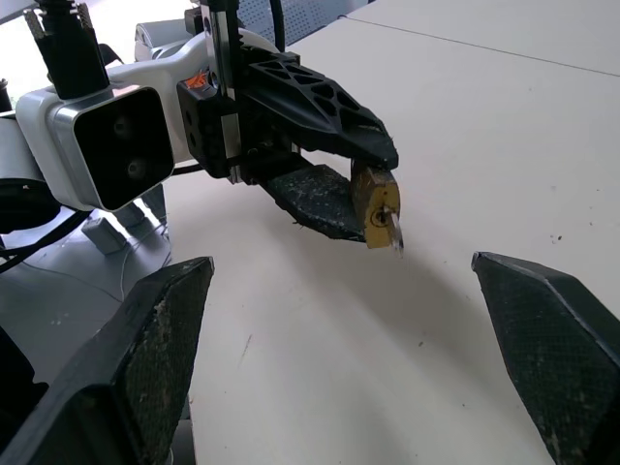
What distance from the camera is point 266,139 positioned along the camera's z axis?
0.17 m

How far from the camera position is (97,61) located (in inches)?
5.11

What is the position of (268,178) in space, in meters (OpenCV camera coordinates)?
(-0.016, -0.023, 0.162)

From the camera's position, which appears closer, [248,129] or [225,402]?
[248,129]

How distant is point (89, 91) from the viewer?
0.13 meters

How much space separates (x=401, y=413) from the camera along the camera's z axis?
17.2 centimetres

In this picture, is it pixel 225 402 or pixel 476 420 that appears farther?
pixel 225 402

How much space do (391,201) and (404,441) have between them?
0.370 ft

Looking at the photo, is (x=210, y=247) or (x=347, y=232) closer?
(x=347, y=232)

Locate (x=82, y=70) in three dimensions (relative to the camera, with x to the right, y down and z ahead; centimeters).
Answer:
(-7.5, -5.4, 12.7)

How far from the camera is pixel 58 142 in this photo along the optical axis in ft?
0.44

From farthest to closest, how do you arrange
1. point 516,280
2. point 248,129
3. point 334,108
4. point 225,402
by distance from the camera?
1. point 225,402
2. point 248,129
3. point 334,108
4. point 516,280

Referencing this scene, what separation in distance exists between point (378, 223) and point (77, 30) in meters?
0.11

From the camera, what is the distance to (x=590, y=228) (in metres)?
0.20

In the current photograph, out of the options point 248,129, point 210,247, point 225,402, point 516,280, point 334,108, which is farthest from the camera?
point 210,247

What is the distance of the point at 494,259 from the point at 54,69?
0.14m

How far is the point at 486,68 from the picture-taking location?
1.184 ft

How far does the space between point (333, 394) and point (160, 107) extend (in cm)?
15.3

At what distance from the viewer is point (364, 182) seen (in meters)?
0.12

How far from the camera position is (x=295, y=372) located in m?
0.21

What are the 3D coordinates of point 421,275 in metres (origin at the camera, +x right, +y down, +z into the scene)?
(0.067, 0.025, 0.221)

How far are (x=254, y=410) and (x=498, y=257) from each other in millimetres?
156

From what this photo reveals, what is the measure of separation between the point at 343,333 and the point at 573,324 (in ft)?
0.51
